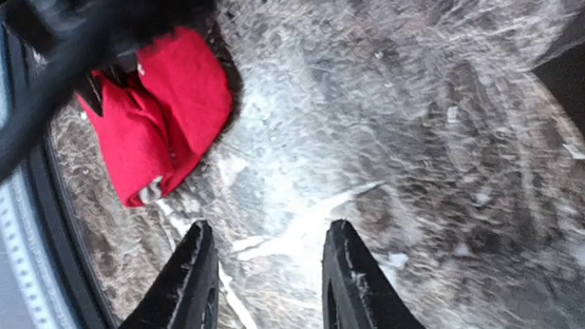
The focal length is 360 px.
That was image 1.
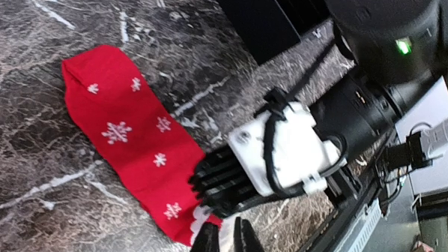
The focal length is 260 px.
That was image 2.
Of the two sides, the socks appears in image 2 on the left.
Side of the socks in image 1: left.
